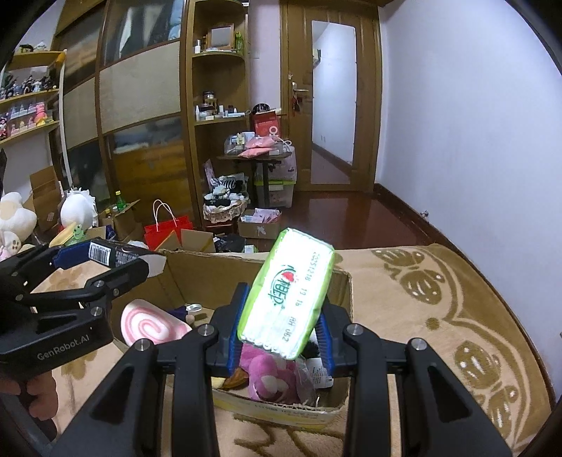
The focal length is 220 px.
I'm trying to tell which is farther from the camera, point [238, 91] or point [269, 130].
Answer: point [269, 130]
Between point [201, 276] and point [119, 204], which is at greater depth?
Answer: point [119, 204]
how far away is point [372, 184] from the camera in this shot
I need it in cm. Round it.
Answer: 197 centimeters
